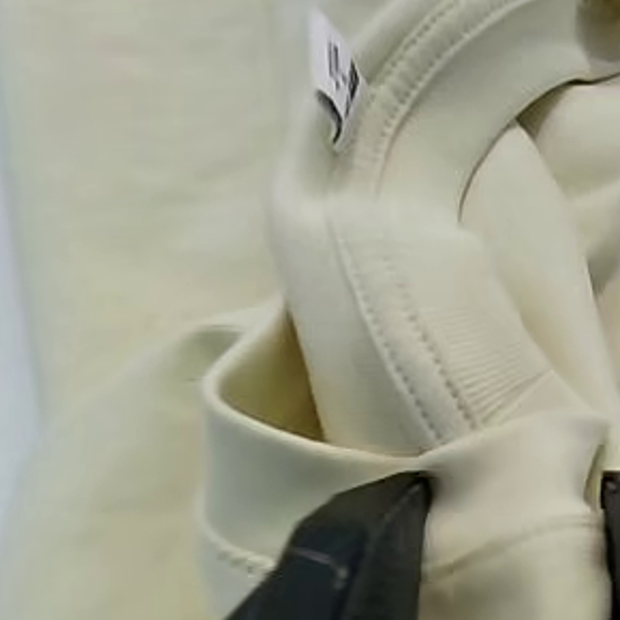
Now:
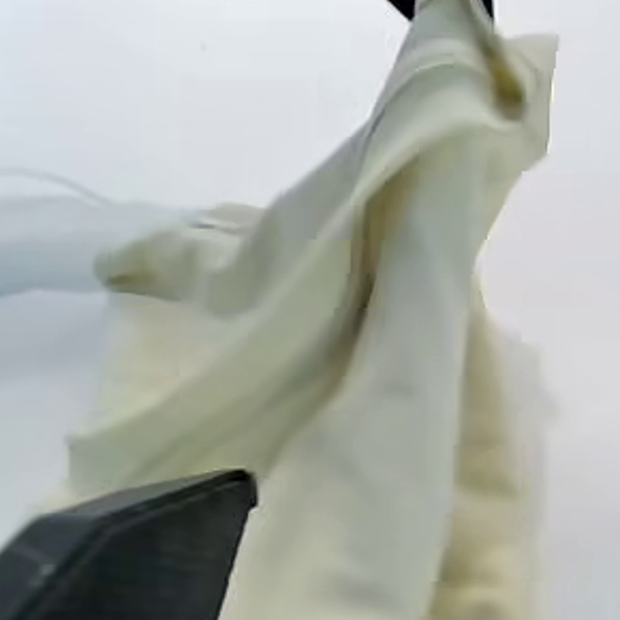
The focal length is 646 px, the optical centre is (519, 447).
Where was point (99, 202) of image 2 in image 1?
out of view
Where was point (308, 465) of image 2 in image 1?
moved
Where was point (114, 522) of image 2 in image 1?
on the gripper
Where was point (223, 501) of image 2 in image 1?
on the gripper
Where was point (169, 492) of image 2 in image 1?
on the gripper
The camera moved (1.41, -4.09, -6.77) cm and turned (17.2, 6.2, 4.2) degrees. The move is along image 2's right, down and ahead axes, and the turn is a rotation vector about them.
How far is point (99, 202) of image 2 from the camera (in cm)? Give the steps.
Same point in image 1: out of view, so can't triangulate
Estimated depth ≈ 33.7 cm
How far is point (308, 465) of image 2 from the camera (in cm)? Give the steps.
Same point in image 1: it moved, so can't triangulate
Estimated depth ≈ 19.6 cm
